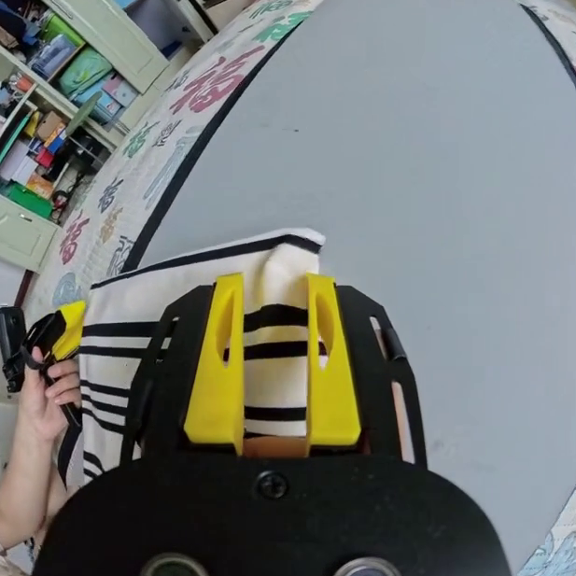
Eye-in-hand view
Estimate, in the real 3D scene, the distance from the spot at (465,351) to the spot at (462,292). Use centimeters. approx. 3.5 cm
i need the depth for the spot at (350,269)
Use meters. approx. 0.178 m
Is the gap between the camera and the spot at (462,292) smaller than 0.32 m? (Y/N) Y
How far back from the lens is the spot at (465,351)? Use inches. approx. 5.3 in
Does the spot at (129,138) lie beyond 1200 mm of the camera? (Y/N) N
